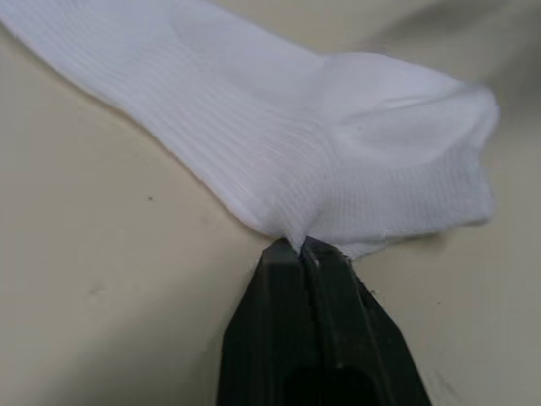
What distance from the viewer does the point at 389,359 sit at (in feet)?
0.199

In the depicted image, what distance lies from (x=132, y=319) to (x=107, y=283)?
0.039 feet

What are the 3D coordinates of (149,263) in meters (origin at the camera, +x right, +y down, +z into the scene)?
(-0.031, 0.015, 0.097)

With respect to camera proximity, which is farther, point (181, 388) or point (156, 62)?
point (156, 62)

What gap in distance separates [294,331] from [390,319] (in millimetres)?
17

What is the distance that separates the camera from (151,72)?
0.128 metres

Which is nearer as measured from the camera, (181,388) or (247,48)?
(181,388)

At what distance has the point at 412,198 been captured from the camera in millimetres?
104

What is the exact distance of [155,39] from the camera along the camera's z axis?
136mm

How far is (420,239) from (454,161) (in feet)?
0.086

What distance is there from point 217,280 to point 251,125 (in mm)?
48

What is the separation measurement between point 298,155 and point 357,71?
47 millimetres

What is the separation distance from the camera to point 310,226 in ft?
0.320

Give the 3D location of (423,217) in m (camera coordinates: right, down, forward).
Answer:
(0.040, 0.004, 0.101)

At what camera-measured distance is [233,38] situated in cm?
14.2

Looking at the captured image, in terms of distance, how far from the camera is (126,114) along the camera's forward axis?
0.120 m

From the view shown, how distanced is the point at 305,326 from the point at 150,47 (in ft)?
0.369

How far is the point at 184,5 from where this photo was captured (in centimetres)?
14.9

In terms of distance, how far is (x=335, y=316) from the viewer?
0.065m

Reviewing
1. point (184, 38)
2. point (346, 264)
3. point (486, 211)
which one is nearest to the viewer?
point (346, 264)

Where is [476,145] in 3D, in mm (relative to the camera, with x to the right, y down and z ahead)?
(60, -17, 112)

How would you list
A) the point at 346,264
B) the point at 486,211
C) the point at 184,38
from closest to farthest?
the point at 346,264 → the point at 486,211 → the point at 184,38

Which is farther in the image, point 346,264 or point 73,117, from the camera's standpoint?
point 73,117
